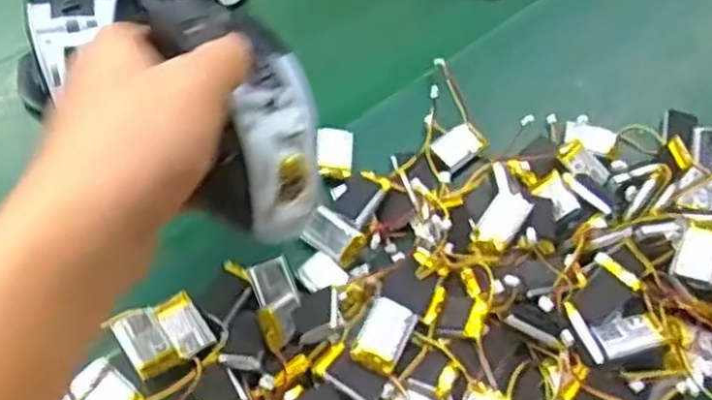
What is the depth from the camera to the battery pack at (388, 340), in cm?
34.4
